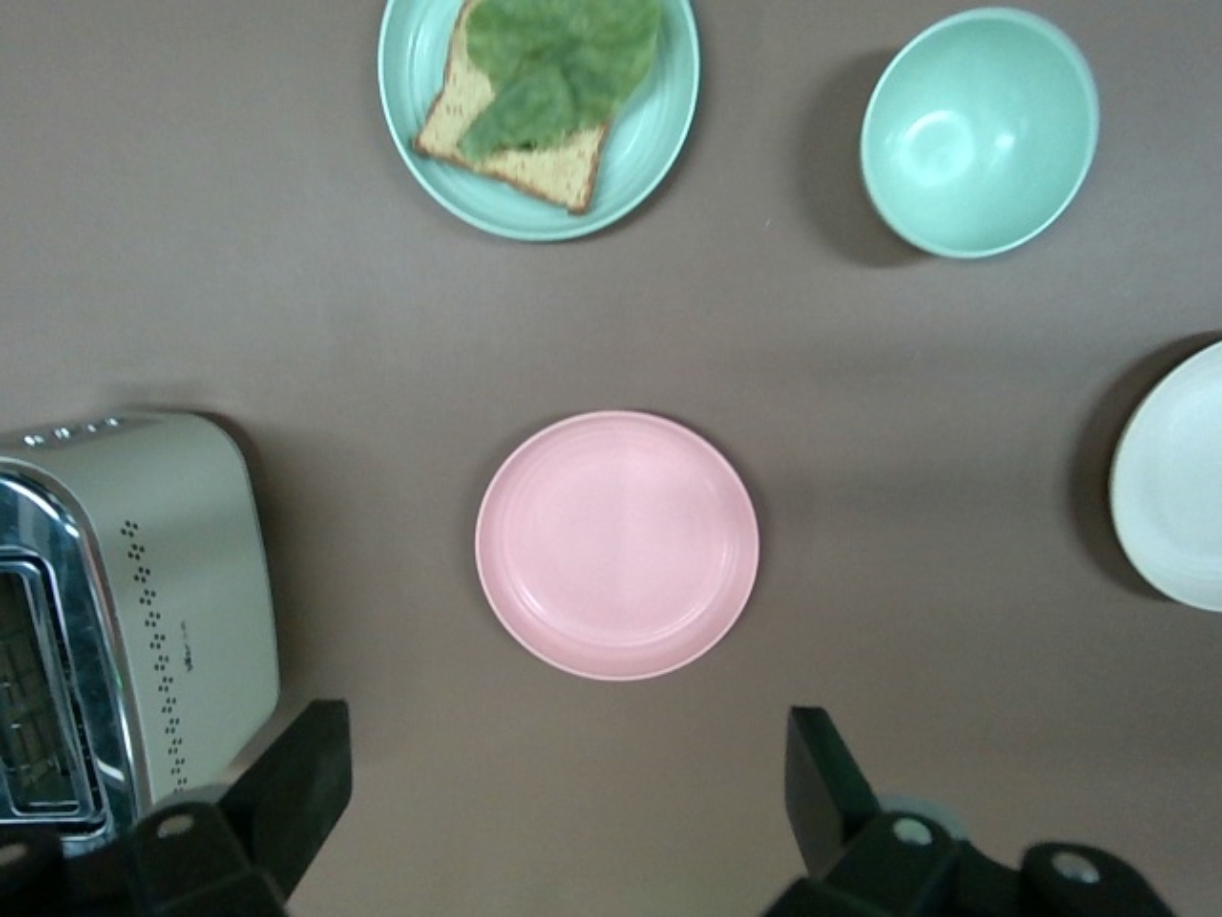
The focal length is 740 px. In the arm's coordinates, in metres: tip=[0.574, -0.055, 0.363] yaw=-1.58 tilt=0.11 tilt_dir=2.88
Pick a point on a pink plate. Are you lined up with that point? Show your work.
Pink plate: pixel (615, 545)
Spot straight below the gripper: (616, 456)
Gap right in the image ≈ -0.002 m
Gap up in the image ≈ -0.066 m
Image right, in the arm's axes = (cos(yaw), sin(yaw)) = (cos(-1.58), sin(-1.58)) = (-0.009, -1.000)
Image up, in the arm's axes = (-sin(yaw), cos(yaw)) = (1.000, -0.009)
Move = gap right · image right + gap up · image up = -0.002 · (-0.009, -1.000) + (-0.066) · (1.000, -0.009) = (-0.066, 0.003) m
Target = tip + move = (0.574, -0.055) + (-0.066, 0.003) = (0.508, -0.052) m
Length of the move = √((-0.066)² + 0.003²) = 0.066 m
Lined up (within 0.02 m)? 0.066 ≥ 0.02, so no
